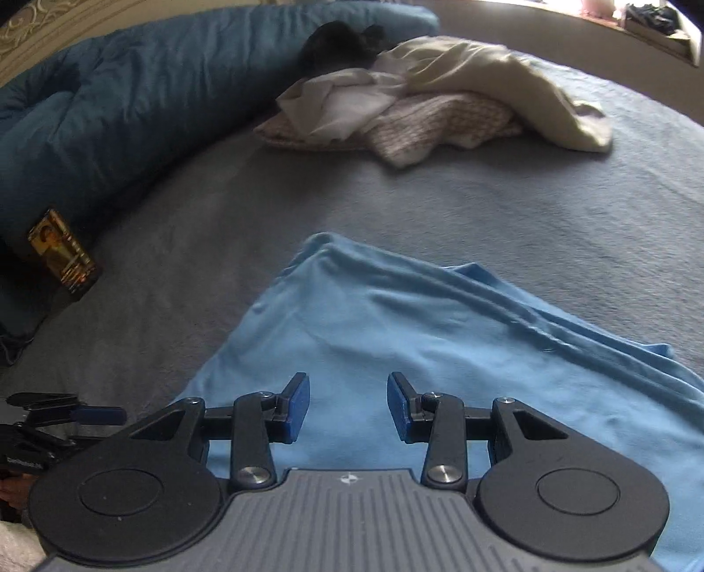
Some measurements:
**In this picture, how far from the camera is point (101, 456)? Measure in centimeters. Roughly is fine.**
Roughly 5cm from the viewpoint.

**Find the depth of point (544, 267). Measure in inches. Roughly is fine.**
About 10in from the camera.

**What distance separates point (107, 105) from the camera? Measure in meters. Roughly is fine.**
About 0.38m from the camera.

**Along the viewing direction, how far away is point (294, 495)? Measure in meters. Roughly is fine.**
It's about 0.05m away.

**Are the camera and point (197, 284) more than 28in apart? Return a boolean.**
False

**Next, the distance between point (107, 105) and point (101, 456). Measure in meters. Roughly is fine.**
The distance is about 0.63m.

